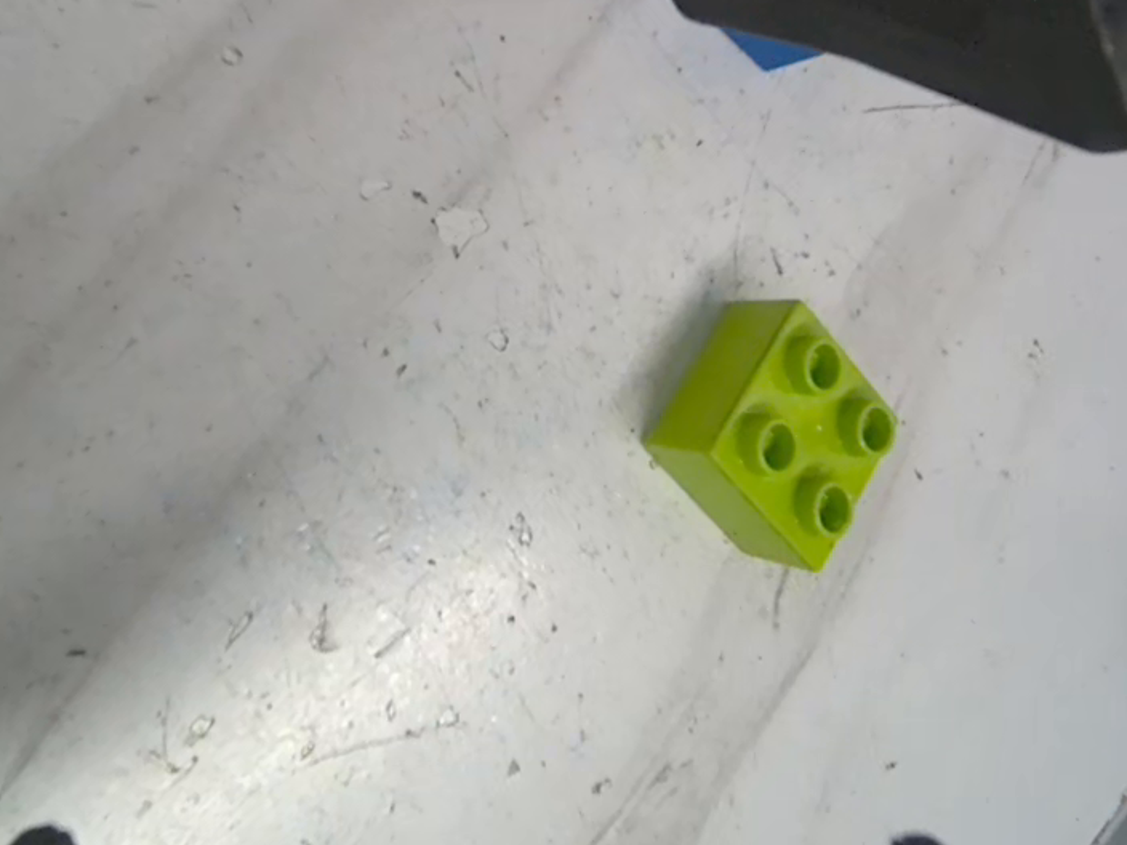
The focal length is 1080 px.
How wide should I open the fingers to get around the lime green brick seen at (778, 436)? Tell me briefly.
My estimate is 1.4 inches.
